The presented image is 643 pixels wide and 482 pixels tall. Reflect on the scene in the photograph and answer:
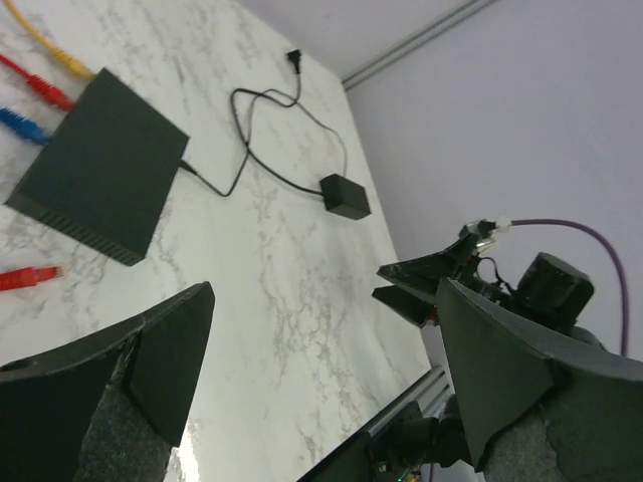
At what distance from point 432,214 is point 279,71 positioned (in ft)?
1.457

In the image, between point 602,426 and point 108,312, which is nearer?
point 602,426

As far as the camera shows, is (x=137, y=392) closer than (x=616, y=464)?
No

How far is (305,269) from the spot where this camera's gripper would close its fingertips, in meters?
0.416

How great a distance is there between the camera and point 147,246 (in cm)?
33.3

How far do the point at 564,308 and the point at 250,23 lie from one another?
0.644 metres

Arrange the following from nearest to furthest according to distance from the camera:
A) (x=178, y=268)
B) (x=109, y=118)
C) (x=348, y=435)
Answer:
(x=109, y=118)
(x=178, y=268)
(x=348, y=435)

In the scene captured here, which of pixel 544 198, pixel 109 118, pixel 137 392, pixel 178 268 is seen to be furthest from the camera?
pixel 544 198

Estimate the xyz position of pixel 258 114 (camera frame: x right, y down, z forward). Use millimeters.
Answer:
(-104, -193, 595)

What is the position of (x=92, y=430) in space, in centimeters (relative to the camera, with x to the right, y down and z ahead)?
(-4.5, 3.6, 7.4)

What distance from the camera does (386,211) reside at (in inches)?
37.05

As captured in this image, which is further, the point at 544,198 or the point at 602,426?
the point at 544,198

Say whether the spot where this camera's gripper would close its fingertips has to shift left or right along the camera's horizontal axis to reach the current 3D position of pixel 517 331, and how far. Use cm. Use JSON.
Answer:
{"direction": "right", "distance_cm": 4.9}

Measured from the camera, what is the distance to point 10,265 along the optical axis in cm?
26.9

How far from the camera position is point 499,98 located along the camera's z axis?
0.816 metres

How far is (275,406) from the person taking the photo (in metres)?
0.430

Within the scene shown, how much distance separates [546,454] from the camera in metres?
0.076

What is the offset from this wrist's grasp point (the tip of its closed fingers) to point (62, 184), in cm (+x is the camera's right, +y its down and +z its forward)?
(-19.6, -6.2, 14.2)

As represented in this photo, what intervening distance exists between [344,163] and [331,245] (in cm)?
23.1

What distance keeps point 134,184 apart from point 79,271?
86 mm

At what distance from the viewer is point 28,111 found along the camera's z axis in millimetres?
312

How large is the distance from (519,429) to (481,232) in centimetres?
46.5

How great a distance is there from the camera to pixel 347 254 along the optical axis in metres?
0.682

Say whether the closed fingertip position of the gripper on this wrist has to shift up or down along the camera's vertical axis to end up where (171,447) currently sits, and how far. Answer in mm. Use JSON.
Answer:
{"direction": "down", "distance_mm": 40}

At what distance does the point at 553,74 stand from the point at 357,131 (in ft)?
1.412

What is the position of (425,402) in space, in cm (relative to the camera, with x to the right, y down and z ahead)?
(18.6, 30.3, 74.5)

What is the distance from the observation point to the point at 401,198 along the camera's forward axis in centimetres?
92.3
